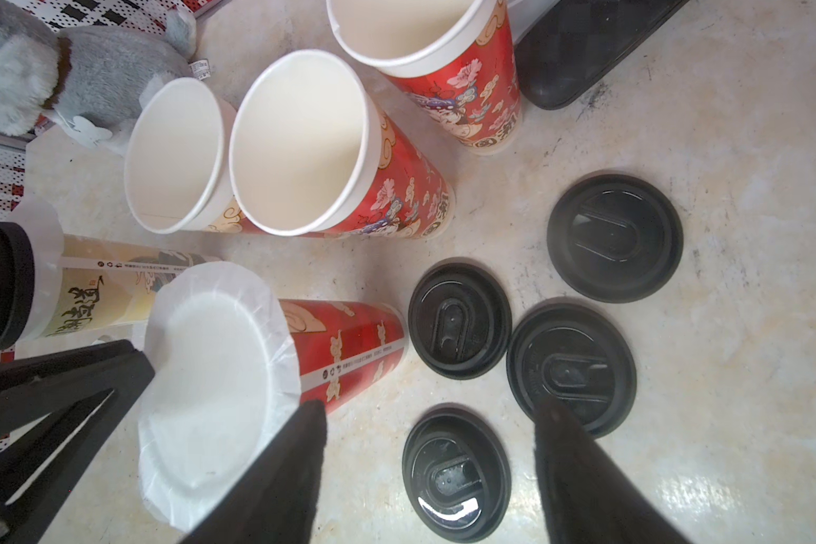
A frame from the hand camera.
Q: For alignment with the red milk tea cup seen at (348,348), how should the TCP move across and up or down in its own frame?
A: 51 mm to the left and 80 mm down
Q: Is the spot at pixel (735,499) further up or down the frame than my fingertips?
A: down
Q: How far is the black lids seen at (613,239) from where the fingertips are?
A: 213 mm
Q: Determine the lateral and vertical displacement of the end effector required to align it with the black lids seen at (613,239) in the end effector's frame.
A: 133 mm to the right and 33 mm down
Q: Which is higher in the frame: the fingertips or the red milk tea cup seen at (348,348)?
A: the red milk tea cup seen at (348,348)
